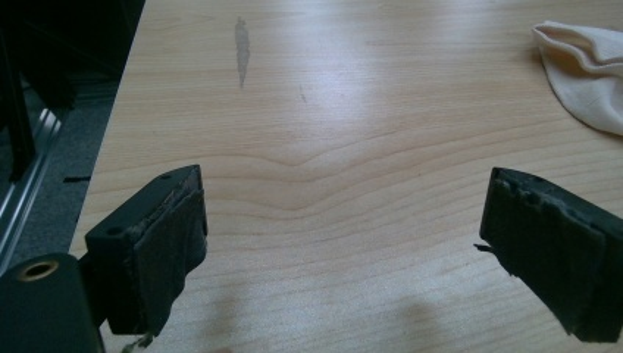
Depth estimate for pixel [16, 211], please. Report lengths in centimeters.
about 88.4 cm
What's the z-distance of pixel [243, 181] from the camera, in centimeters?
about 14.6 cm
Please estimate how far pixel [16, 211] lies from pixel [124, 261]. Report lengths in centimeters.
about 114.3 cm
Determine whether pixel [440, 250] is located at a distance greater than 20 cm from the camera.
no
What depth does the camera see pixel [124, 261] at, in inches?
about 2.4 in
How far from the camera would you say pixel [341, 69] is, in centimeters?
about 20.6 cm
